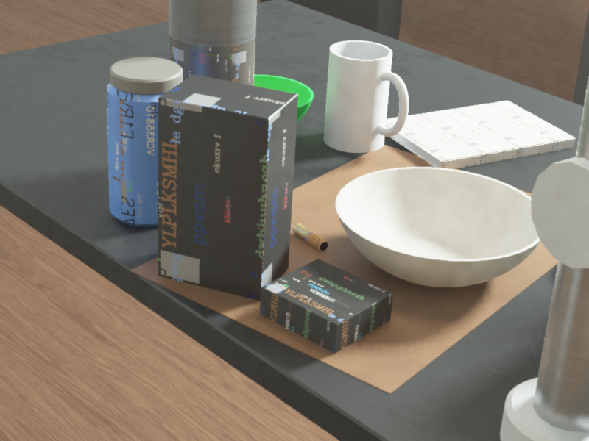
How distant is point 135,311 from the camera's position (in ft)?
8.655

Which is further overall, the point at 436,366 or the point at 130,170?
the point at 130,170

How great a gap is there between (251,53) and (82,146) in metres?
0.243

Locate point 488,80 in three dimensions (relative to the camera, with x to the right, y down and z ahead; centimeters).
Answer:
(26.1, -18.9, 154.8)

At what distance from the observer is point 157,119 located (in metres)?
1.058

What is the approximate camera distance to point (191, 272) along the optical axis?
1011 mm

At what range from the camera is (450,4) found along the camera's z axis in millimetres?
5074

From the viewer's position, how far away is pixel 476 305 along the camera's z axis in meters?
1.010

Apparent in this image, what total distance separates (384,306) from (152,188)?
265 mm

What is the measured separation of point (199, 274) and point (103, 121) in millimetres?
401

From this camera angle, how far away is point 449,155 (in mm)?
1277

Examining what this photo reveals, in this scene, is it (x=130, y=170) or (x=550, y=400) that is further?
(x=130, y=170)

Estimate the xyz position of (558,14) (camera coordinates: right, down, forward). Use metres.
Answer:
(1.155, -0.904, 5.027)

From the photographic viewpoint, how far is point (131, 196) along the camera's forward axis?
3.585 feet

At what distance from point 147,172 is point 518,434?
0.450m

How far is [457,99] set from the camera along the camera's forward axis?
4.840ft

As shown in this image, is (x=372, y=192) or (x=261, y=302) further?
(x=372, y=192)
